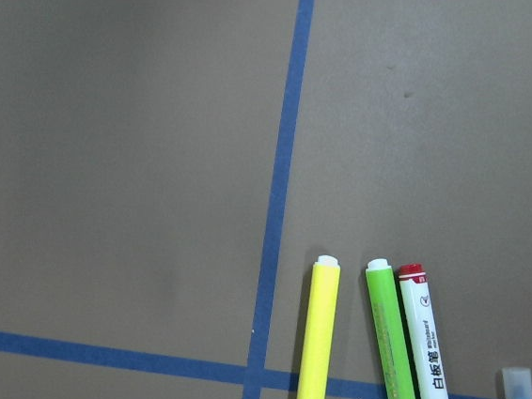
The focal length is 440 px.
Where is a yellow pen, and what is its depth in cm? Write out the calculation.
Location: (325, 270)
Edges: (303, 351), (329, 354)
Span in pixels = sqrt((329 - 303)^2 + (354 - 351)^2) = 26 px
True span: about 1.5 cm
Distance from the camera = focal length * true span / span in pixels = 440 * 1.5 / 26 = 25.4 cm
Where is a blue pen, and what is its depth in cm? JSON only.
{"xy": [518, 378], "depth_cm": 25.5}
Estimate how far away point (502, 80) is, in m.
0.296
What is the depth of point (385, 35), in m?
0.291
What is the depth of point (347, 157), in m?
0.275
